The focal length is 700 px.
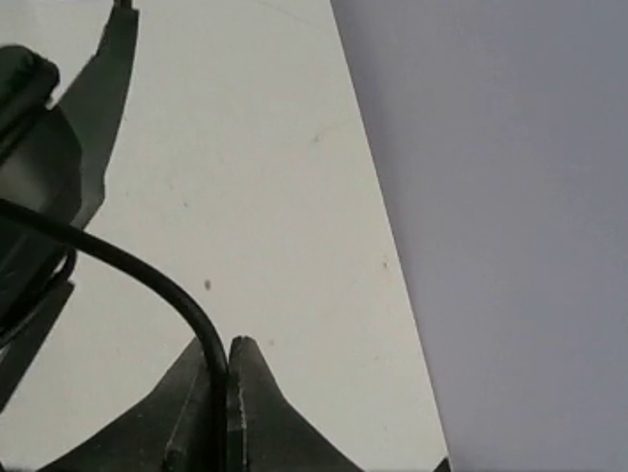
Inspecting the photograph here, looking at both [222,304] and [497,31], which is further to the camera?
[497,31]

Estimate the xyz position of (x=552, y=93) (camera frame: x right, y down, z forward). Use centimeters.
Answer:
(16.9, -10.1, 51.7)

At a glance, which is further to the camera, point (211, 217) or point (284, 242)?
point (284, 242)

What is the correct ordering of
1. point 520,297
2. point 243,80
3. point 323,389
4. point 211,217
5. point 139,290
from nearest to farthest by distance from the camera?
point 139,290 → point 211,217 → point 243,80 → point 323,389 → point 520,297

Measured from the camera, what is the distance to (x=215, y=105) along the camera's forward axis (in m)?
0.48

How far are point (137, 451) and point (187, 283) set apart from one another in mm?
372

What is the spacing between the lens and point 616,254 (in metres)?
0.53

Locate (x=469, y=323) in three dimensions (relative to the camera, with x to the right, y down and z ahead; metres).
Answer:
(0.136, 0.078, 0.623)

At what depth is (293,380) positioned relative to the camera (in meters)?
0.52

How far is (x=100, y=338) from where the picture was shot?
39.5 centimetres

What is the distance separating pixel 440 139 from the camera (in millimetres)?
580

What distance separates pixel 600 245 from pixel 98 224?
1.194 feet

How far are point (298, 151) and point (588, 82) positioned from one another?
208mm

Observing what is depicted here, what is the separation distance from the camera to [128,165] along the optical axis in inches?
16.53

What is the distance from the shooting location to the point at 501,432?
2.108ft

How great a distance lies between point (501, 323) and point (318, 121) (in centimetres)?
23.2

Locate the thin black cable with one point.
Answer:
(39, 219)

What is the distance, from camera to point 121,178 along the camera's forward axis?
0.42 m
